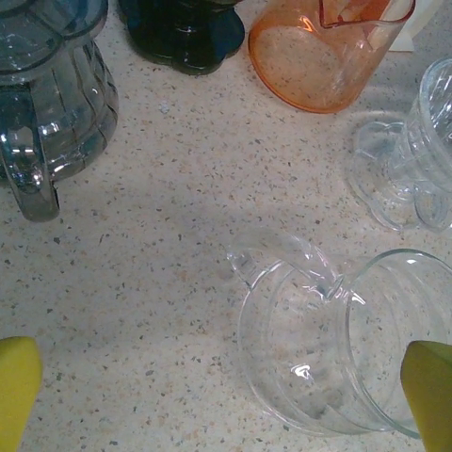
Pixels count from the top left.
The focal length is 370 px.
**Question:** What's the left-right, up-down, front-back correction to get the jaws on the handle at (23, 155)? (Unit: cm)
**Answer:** left: 8, up: 3, forward: 7

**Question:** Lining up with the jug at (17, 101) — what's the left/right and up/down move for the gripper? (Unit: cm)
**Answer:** left: 8, up: 5

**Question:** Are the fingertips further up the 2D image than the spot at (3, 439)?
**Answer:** yes

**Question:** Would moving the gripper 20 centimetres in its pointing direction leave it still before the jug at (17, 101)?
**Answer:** no

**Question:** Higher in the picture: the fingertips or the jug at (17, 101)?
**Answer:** the jug at (17, 101)

